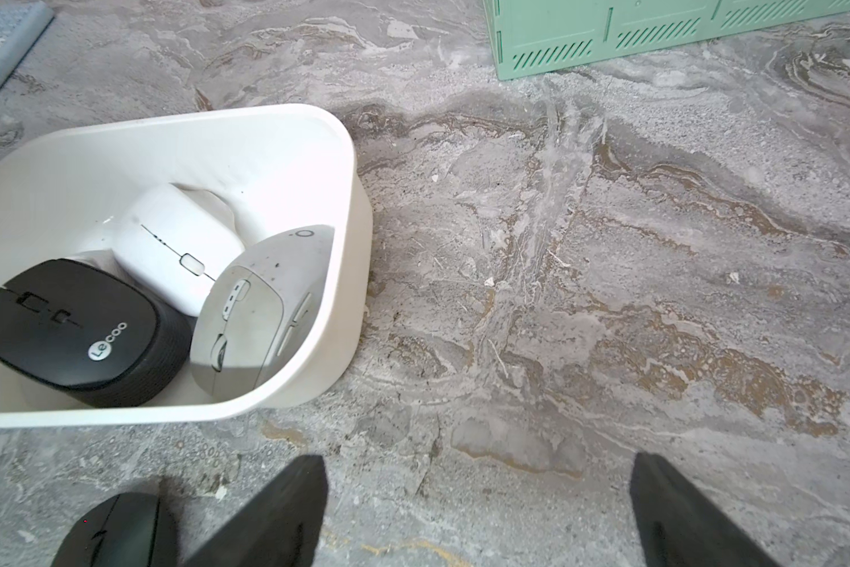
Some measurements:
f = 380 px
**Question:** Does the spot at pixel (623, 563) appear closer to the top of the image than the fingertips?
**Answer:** no

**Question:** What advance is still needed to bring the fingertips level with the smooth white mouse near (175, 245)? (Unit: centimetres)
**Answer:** 15.9 cm

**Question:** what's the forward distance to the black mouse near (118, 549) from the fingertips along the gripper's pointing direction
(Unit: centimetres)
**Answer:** 4.2 cm

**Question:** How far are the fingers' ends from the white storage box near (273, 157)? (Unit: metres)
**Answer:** 0.256 m

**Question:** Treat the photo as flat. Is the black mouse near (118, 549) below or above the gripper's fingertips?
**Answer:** below

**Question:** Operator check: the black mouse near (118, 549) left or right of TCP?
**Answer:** left

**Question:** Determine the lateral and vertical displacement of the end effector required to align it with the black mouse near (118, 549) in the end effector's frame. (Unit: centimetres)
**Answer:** 17.6 cm to the left and 11.3 cm down

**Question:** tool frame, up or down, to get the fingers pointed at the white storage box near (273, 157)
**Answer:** up

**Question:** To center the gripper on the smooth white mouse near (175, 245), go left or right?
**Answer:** left

